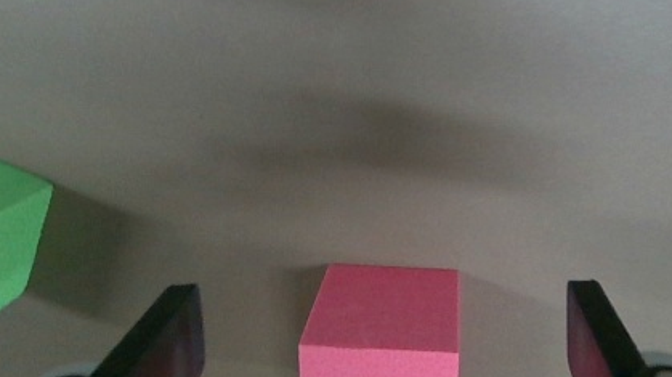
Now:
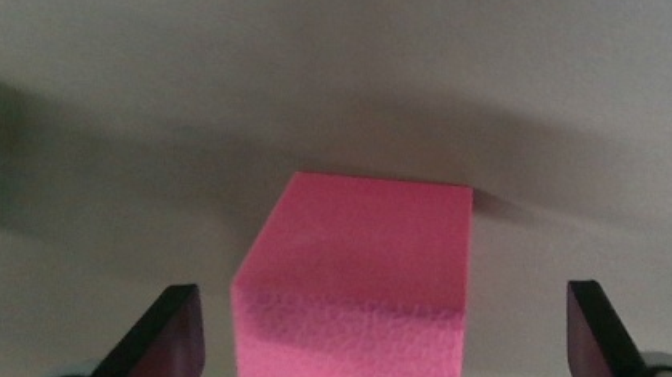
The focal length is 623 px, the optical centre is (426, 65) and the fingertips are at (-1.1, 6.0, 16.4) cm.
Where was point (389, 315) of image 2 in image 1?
[406, 361]
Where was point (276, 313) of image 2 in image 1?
[328, 365]
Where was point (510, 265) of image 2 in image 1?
[491, 329]
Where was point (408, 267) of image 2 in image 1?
[418, 328]
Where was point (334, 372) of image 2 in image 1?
out of view
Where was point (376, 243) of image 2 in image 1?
[394, 312]
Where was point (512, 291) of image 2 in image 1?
[493, 349]
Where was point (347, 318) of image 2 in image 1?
[377, 365]
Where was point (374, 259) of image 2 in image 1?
[394, 323]
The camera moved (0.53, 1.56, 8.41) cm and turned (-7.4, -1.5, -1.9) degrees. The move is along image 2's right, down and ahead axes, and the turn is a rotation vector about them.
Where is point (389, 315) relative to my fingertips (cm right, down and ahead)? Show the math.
Match in image 1: (406, 361)
Lens distortion: small
Without the rotation = (406, 361) rotated by (7.4, 1.5, 1.9) degrees = (415, 267)
Parallax in y = 267 - 315 = -48 px
Pixels from centre = 267 - 65 = 202 px
Depth = (focal length * move down - pixels from centre * move ahead) / parallax = (623 * 1.56 - 202 * 8.41) / (-48) = (971.88 - 1698.82) / (-48) = -726.94 / (-48) = 15.1 cm
Right of the camera = (x - centre x) * depth / focal length = (389 - 426) * 15.1 / 623 = -0.9 cm
Down from the camera = (y - centre y) * depth / focal length = (315 - 65) * 15.1 / 623 = 6.1 cm
From the fingertips = (right, down, depth) - fingertips = (-0.9, 6.1, 15.1) - (-1.1, 6.0, 16.4) = (0.2, 0.1, -1.3) cm
Between the fingers? yes
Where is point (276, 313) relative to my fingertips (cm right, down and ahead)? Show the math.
Match in image 1: (328, 365)
Lens distortion: small
Without the rotation = (328, 365) rotated by (7.4, 1.5, 1.9) degrees = (341, 267)
Parallax in x = 341 - 276 = 65 px
Pixels from centre = 341 - 426 = -85 px
Depth = (focal length * move right - pixels from centre * move ahead) / parallax = (623 * 0.53 - (-85) * 8.41) / 65 = (330.19 - (-714.85)) / 65 = 1045.04 / 65 = 16.1 cm
Right of the camera = (x - centre x) * depth / focal length = (276 - 426) * 16.1 / 623 = -3.9 cm
Down from the camera = (y - centre y) * depth / focal length = (313 - 65) * 16.1 / 623 = 6.4 cm
From the fingertips = (right, down, depth) - fingertips = (-3.9, 6.4, 16.1) - (-1.1, 6.0, 16.4) = (-2.8, 0.4, -0.3) cm
Between the fingers? maybe
